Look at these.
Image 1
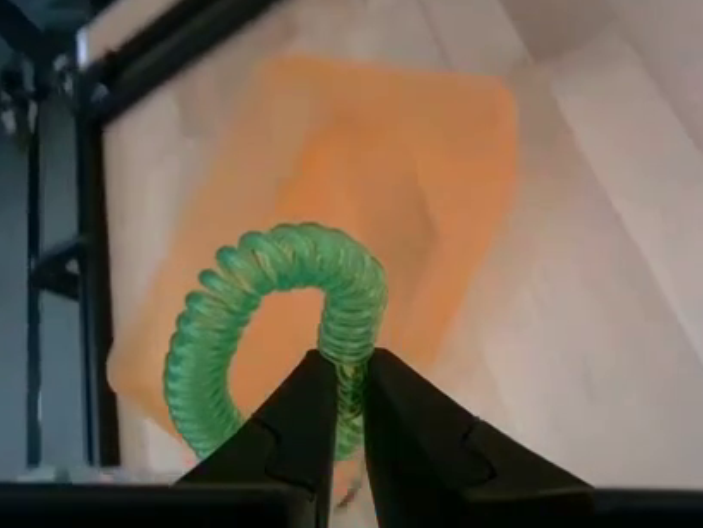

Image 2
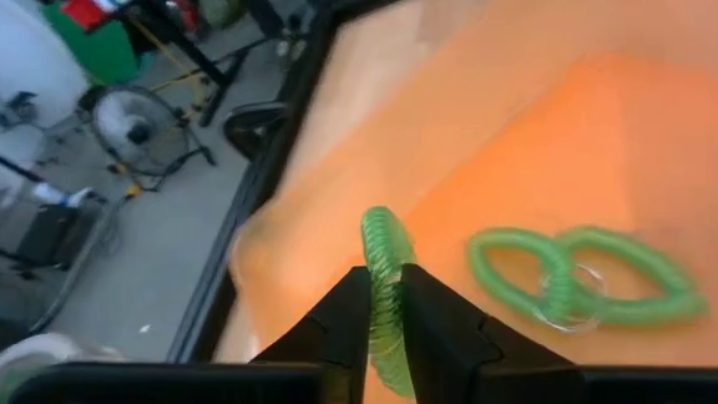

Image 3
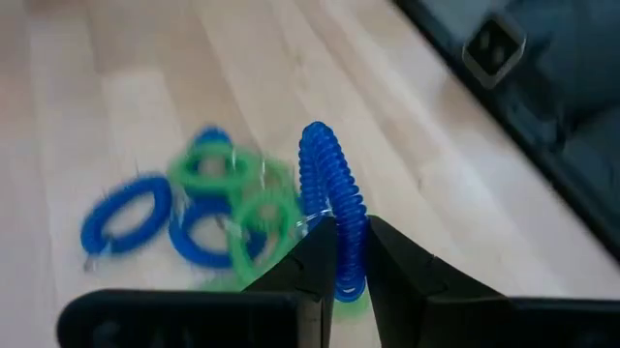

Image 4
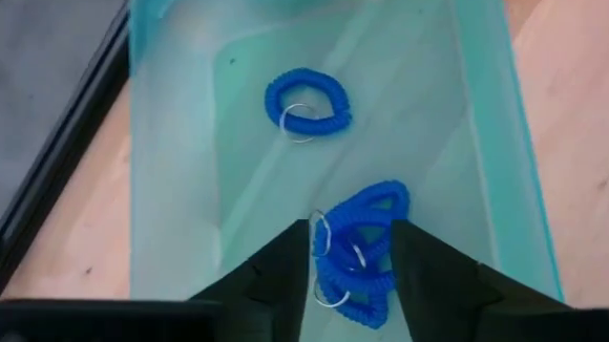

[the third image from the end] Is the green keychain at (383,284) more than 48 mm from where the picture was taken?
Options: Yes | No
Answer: Yes
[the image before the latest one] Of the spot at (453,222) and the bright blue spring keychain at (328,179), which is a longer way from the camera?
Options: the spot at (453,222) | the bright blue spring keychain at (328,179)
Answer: the spot at (453,222)
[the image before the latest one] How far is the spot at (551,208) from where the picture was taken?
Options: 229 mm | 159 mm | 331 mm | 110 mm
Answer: 229 mm
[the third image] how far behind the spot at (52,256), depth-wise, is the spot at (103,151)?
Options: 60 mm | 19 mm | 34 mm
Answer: 34 mm
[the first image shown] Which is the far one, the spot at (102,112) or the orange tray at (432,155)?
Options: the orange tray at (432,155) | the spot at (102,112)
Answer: the spot at (102,112)
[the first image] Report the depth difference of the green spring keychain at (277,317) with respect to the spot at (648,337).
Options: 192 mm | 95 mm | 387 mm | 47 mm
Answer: 95 mm
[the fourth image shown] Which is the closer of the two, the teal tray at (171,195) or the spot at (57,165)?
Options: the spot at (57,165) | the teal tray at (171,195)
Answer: the teal tray at (171,195)
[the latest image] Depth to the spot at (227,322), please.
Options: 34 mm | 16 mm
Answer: 34 mm
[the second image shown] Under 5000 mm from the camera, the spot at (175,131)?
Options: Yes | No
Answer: Yes
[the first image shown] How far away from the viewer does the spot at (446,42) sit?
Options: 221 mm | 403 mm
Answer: 403 mm
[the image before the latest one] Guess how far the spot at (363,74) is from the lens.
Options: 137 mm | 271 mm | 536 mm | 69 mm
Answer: 271 mm
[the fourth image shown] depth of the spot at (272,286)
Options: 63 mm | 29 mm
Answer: 63 mm
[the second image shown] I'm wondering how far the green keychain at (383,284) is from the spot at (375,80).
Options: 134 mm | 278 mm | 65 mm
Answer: 278 mm
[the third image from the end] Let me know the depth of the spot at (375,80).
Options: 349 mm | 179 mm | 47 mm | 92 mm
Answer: 349 mm
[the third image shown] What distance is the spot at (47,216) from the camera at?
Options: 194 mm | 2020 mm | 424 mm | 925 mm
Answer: 194 mm
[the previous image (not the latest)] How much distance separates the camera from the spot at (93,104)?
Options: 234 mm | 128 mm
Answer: 234 mm
